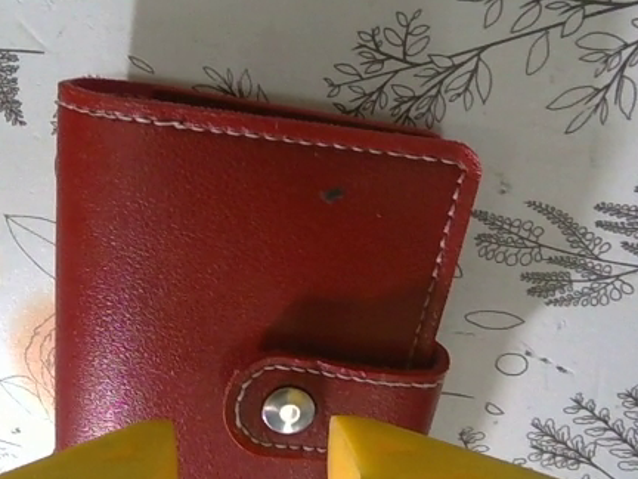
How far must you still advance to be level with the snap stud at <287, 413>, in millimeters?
12mm

